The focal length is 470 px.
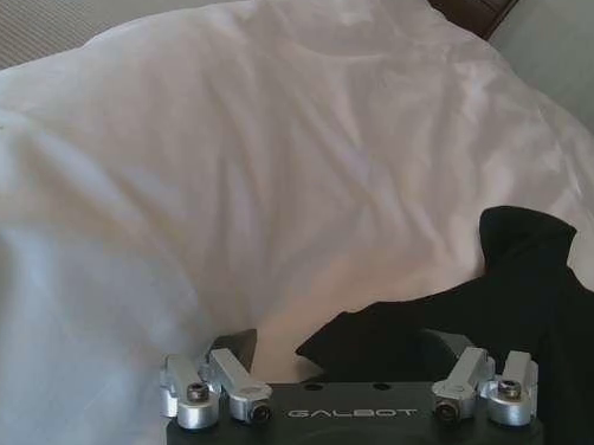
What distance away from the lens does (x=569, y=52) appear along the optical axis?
9.889ft

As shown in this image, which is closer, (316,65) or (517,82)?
(316,65)

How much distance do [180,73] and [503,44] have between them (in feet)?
11.152

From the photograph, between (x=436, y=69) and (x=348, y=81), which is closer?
(x=348, y=81)

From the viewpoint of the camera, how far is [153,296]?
161 mm

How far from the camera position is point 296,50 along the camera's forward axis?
40.1 cm

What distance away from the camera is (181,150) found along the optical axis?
19.7cm

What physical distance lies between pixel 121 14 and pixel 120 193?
0.659 m

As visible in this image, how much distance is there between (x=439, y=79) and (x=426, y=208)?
397 mm

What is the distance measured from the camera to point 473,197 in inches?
17.40

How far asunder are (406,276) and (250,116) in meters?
0.139

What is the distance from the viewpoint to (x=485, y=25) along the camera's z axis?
2.645 meters

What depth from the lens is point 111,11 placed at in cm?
70.2

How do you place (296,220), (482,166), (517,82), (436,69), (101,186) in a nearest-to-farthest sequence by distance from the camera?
(101,186), (296,220), (482,166), (436,69), (517,82)

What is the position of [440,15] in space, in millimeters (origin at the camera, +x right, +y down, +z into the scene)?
(395, -566, 1277)

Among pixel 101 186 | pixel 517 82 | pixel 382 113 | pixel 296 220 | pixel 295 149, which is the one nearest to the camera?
pixel 101 186

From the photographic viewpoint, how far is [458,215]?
389mm

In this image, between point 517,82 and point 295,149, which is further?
point 517,82

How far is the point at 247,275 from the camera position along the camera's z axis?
0.206m

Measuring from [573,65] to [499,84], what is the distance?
8.818 ft

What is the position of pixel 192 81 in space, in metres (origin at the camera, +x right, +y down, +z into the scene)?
(-0.051, -0.069, 0.233)

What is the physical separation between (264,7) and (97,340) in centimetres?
34.9

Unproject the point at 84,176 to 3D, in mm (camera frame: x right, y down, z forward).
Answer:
(-70, -15, 156)
